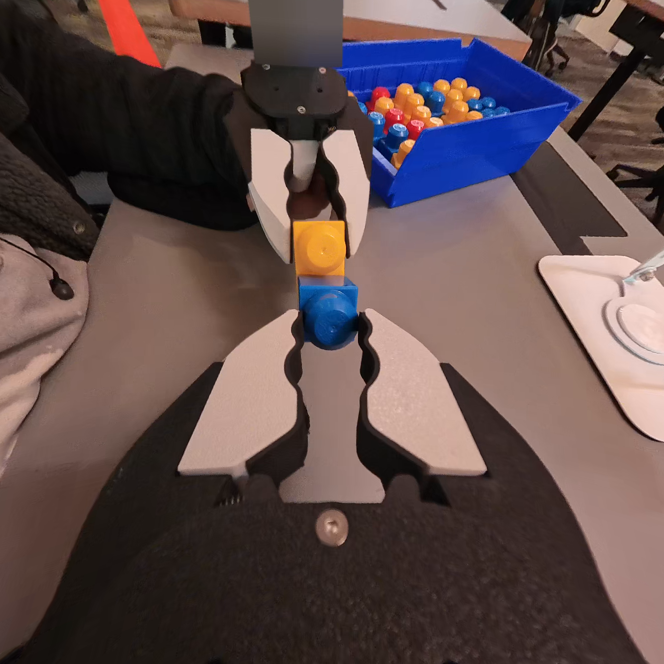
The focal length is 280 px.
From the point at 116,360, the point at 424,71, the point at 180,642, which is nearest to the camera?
the point at 180,642

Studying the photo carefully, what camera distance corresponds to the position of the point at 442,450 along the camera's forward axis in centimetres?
6.7

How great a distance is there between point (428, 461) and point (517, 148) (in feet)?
1.63

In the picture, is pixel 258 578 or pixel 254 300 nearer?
pixel 258 578

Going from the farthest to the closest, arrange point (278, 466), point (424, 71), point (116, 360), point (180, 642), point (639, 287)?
point (424, 71), point (639, 287), point (116, 360), point (278, 466), point (180, 642)

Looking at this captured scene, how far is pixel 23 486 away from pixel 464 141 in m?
0.50

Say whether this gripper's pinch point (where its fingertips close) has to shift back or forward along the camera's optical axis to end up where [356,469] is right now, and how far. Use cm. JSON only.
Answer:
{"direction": "forward", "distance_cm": 7.0}

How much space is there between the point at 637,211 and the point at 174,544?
27.08 inches

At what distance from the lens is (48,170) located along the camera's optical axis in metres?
0.26

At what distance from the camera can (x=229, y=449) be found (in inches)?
2.63

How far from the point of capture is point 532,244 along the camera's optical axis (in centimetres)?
37.1

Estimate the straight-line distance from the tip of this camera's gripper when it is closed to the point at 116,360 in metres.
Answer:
0.20

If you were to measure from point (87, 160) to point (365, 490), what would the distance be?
0.44 meters

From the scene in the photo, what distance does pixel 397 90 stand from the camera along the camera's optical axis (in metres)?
0.42

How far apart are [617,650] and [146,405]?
0.26 meters

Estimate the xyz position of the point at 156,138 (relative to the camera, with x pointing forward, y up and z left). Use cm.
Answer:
(28.7, 19.9, 18.1)

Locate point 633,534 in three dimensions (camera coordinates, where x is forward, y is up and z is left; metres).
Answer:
(0.215, -0.156, -0.232)

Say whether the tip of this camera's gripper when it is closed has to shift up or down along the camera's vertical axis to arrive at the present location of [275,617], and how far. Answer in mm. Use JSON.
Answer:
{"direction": "down", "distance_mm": 50}

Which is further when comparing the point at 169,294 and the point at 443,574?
the point at 169,294

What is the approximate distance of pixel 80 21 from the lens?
2178 mm

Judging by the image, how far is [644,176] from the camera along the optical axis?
1.69m

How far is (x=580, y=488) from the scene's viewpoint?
22.7 cm

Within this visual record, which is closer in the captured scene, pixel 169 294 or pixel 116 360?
pixel 116 360

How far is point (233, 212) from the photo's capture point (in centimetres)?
31.4

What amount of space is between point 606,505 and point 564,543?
26.7 cm

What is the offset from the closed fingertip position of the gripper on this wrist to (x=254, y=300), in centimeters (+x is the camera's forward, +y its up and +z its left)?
(13.2, 2.3, 7.7)

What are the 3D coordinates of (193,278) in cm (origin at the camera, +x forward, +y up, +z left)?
(28.0, 5.3, 13.9)
